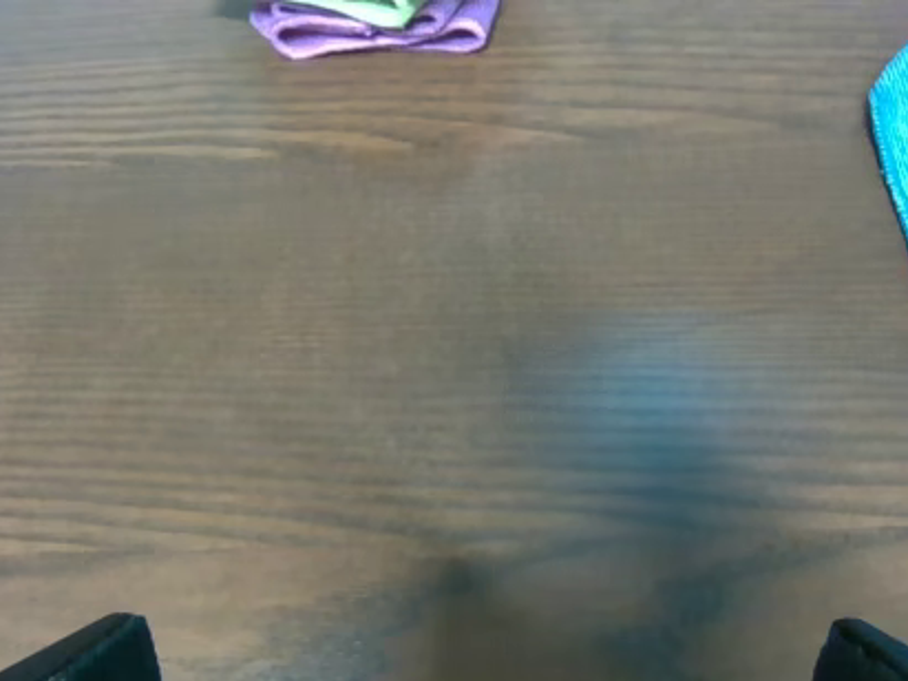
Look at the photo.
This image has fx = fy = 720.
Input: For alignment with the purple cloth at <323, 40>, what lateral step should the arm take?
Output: Left by 0.07 meters
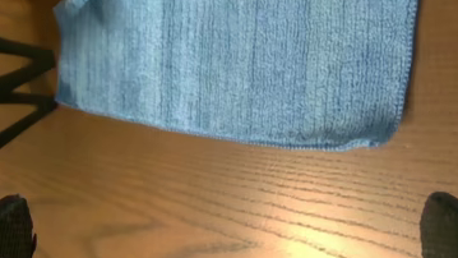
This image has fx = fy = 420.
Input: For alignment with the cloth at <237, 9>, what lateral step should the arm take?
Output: Right by 0.01 meters
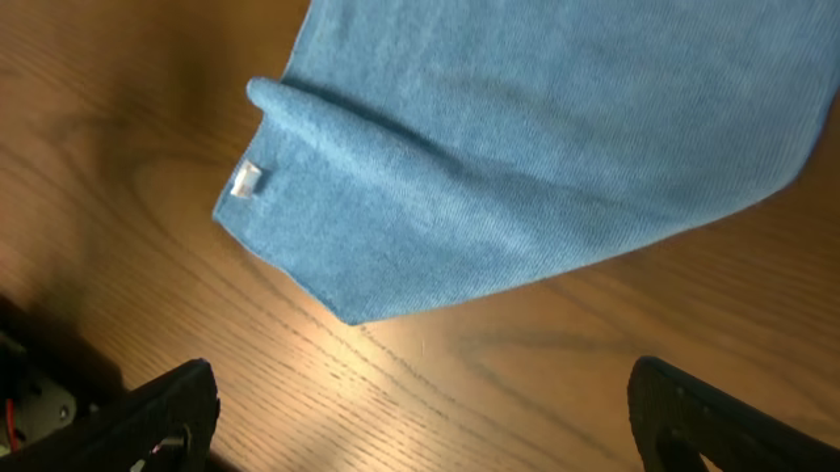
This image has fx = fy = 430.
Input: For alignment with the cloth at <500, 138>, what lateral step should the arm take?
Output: Right by 0.05 meters
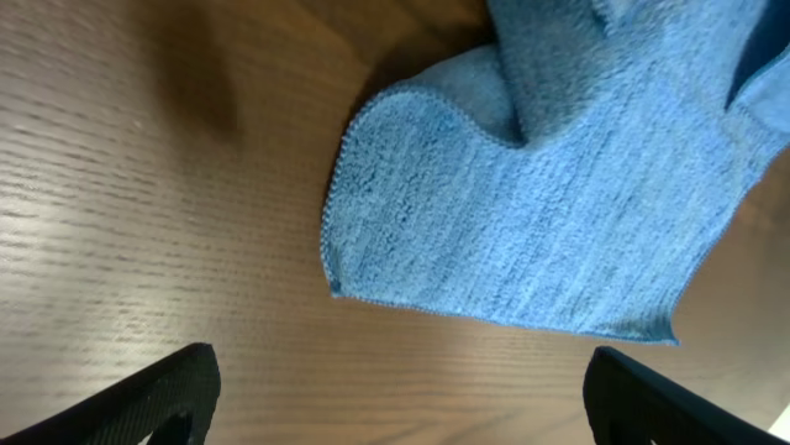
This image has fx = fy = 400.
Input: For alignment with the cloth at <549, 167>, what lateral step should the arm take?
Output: Right by 0.08 meters
